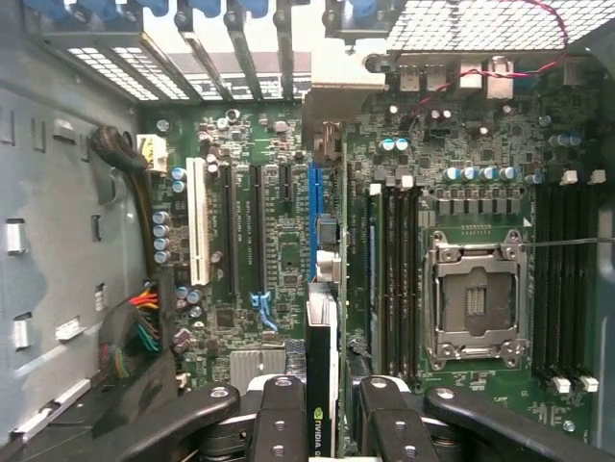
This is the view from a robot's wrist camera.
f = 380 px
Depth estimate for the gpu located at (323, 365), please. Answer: 126 millimeters
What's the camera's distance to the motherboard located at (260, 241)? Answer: 267 millimeters
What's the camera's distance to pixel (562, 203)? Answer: 270 millimeters
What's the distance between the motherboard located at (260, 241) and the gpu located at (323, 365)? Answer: 151 millimeters
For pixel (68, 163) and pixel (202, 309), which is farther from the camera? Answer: pixel (202, 309)
